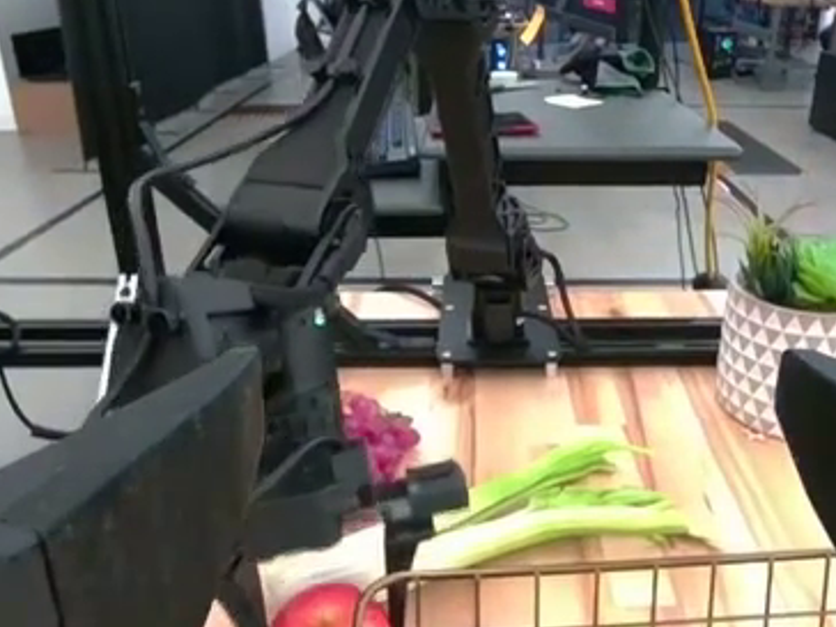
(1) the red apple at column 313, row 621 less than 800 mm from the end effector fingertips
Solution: Yes
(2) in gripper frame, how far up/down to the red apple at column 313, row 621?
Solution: Down 275 mm
